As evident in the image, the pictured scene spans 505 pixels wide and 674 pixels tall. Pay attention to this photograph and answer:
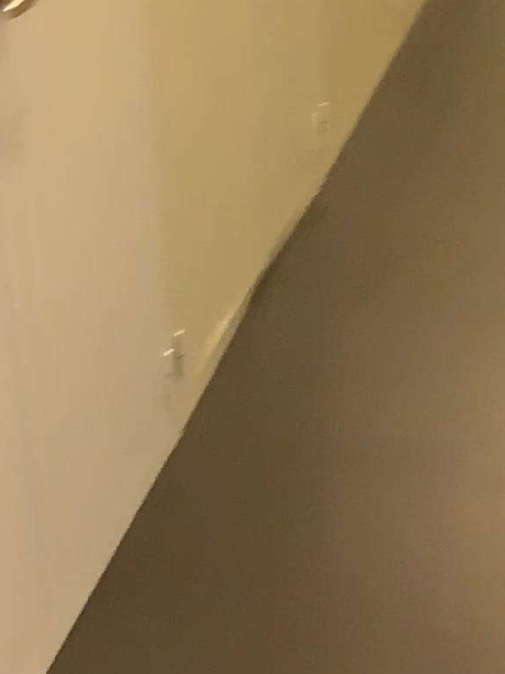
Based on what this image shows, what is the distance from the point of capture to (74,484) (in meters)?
2.06

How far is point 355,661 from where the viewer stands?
79.1 inches

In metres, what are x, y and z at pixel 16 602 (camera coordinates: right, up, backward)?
(-0.30, -0.34, -1.92)

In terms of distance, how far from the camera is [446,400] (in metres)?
2.52

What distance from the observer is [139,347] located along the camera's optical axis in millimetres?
2242

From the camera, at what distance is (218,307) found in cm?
266

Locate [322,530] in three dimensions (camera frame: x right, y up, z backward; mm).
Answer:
(113, -302, -2249)

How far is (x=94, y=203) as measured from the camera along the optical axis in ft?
6.47

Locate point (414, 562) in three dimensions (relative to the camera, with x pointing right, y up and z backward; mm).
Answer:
(248, -343, -2171)

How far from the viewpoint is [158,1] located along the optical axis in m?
2.10

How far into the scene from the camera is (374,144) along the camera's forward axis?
11.2ft

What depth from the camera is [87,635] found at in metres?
2.10
